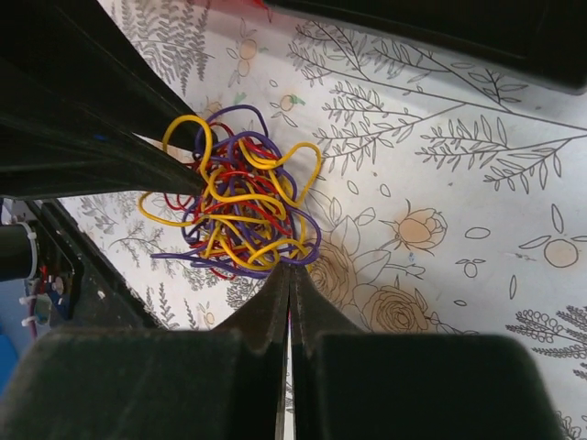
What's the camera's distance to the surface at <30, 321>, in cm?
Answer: About 44.8 cm
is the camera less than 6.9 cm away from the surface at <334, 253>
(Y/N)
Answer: N
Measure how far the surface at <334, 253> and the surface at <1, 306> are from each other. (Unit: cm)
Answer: About 60.0 cm
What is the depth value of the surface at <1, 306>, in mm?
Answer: About 538 mm
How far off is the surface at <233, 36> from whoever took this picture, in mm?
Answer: About 202 mm
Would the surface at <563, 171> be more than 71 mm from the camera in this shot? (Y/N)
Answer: Y
